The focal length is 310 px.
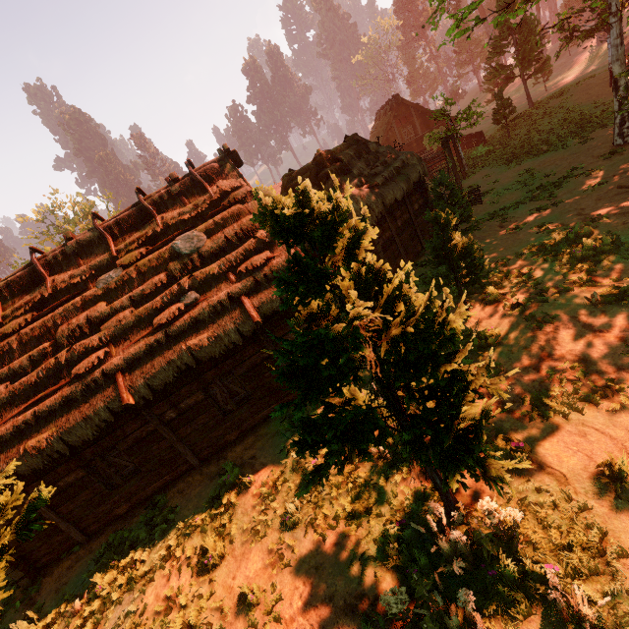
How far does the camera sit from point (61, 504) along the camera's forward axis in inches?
365

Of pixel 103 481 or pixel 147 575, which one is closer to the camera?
pixel 147 575

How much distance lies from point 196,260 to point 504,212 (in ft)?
50.1

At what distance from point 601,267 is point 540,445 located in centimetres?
641

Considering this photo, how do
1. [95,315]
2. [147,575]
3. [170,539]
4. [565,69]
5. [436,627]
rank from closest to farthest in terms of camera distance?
[436,627]
[147,575]
[170,539]
[95,315]
[565,69]

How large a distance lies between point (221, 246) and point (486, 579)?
31.6 feet

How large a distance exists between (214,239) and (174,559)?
8.59 meters

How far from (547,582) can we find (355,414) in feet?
11.5

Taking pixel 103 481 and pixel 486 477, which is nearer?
pixel 486 477

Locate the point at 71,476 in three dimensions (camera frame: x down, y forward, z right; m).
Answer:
(4.69, 9.12, -7.05)

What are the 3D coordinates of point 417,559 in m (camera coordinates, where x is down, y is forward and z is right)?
(3.98, 5.11, 1.67)

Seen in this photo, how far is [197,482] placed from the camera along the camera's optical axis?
956 cm

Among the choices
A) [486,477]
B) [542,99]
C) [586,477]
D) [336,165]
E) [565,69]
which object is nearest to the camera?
[486,477]

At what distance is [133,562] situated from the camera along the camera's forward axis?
7.95 m

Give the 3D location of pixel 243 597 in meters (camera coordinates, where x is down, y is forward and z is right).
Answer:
(5.59, 6.22, -1.41)

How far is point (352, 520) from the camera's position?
6.49 meters

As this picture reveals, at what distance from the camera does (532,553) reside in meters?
4.60

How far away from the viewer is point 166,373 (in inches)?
344

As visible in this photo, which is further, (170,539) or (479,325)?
(479,325)

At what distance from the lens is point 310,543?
6.52m

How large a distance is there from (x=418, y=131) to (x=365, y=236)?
1376 inches

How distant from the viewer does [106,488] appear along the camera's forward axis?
9570 millimetres

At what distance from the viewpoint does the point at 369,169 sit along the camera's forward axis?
14.4 metres
